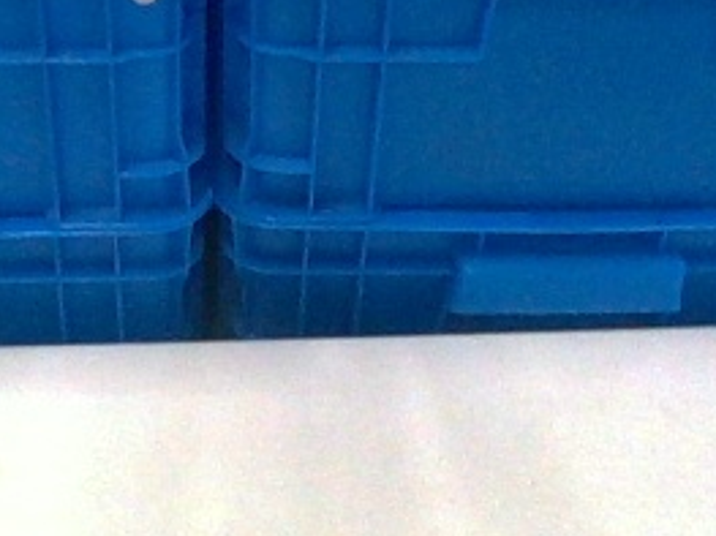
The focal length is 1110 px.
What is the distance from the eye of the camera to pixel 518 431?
46.4 centimetres

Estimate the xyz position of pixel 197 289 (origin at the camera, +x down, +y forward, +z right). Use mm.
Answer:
(10, 507, -75)

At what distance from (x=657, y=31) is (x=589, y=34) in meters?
0.027

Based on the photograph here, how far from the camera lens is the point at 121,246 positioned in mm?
469

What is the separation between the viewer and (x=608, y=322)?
1.749 feet

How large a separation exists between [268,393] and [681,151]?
204 mm

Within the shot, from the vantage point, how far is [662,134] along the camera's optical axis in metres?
0.478

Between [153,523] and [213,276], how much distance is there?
141 mm

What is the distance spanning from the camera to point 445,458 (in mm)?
449

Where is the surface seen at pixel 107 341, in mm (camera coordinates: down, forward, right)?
(34, 502, -115)

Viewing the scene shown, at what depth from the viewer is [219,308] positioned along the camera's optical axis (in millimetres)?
537

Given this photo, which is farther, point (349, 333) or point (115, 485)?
point (349, 333)

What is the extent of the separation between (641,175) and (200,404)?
21.3 centimetres

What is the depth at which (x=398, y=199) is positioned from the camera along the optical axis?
48.3cm

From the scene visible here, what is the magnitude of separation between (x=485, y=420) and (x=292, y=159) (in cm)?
13.4

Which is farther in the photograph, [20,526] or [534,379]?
[534,379]

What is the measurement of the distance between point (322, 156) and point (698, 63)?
0.157 m

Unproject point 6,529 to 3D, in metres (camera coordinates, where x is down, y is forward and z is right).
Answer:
(0.096, 0.401, -0.128)

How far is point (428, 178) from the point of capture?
47.8 cm

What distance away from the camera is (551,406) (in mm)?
477
